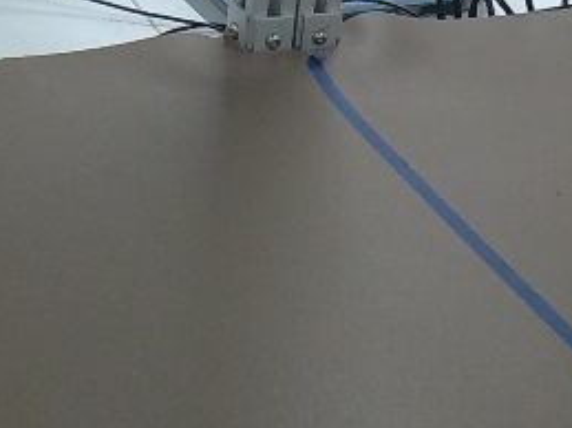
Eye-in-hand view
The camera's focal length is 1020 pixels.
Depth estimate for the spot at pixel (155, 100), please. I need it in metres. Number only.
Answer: 0.595
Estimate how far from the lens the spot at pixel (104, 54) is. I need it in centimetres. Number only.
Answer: 63.0
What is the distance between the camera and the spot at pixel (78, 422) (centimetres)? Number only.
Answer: 39.4
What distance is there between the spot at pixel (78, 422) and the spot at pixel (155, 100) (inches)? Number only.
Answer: 9.7
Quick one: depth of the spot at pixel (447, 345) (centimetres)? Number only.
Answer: 44.7
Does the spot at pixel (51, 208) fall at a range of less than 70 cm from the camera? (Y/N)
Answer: Y.
